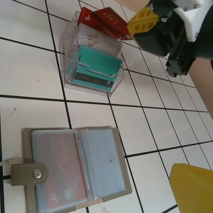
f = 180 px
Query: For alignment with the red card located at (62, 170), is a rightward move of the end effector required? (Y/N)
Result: N
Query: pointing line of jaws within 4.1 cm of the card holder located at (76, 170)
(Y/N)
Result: N
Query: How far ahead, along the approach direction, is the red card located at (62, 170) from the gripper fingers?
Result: 8.9 cm
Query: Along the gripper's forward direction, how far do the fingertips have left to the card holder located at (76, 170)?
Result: 9.7 cm
